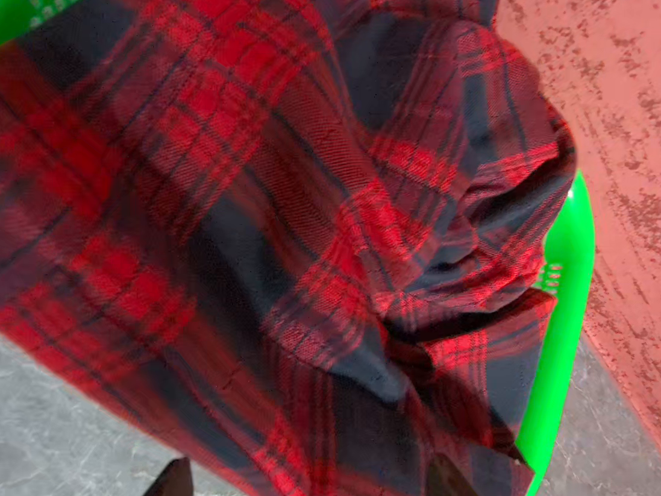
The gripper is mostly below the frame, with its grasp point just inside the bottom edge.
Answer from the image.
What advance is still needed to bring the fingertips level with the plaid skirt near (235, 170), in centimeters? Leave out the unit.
8.4
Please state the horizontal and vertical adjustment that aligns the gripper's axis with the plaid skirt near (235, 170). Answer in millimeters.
left by 25, then up by 44
